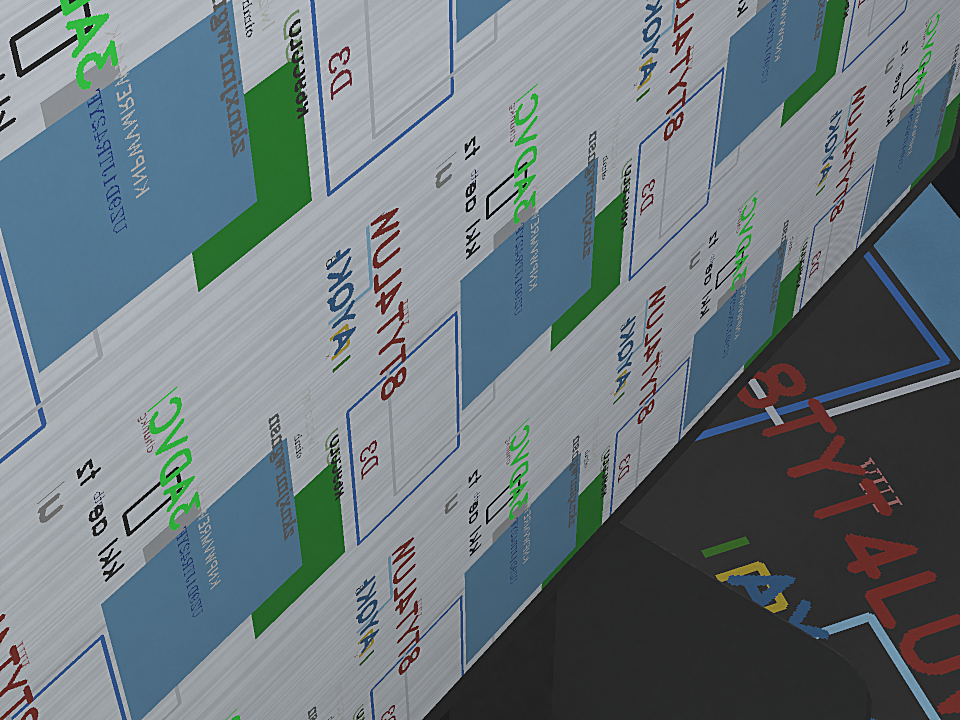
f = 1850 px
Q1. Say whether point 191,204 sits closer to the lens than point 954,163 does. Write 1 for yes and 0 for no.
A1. 1

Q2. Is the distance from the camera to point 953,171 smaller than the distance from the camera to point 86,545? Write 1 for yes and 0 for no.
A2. 0

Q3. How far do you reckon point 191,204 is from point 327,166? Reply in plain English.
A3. Straight line: 3.7 centimetres.

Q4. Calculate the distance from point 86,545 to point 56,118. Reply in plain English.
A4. They're about 9.3 centimetres apart.

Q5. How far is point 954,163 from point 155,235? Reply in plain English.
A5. Somewhere around 201.1 centimetres.

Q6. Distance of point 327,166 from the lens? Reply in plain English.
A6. Depth: 34.6 centimetres.

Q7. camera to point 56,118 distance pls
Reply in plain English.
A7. Maybe 27.9 centimetres.

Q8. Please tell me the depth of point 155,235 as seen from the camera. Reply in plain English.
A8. I'd estimate 31.3 centimetres.

